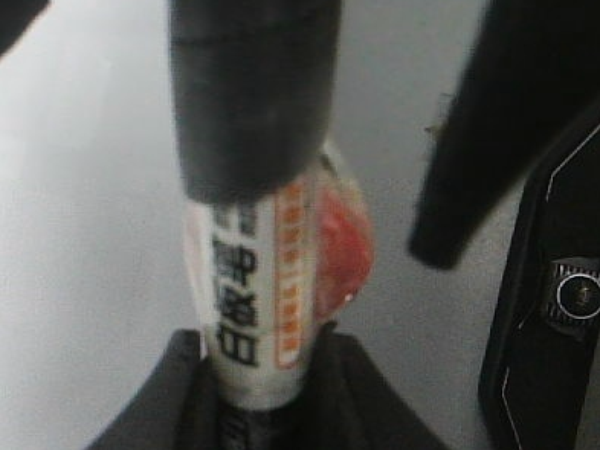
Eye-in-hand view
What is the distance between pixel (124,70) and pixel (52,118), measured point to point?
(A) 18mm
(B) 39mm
B
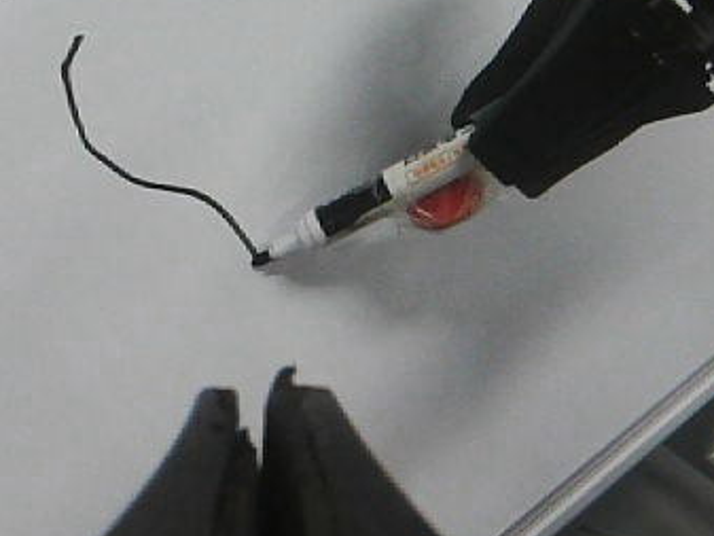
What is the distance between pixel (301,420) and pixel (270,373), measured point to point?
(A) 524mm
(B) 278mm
B
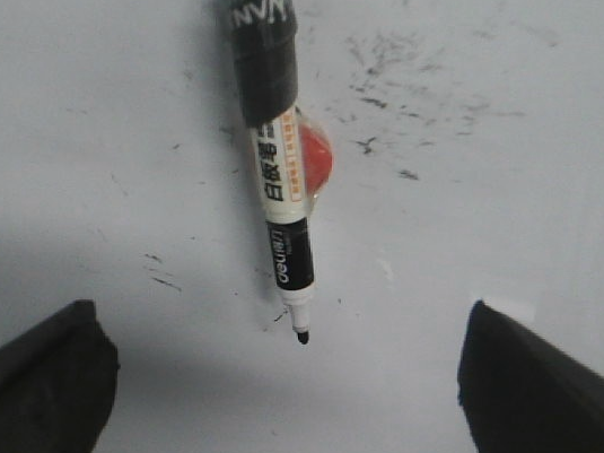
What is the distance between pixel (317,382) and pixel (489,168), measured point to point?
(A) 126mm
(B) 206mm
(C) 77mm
A
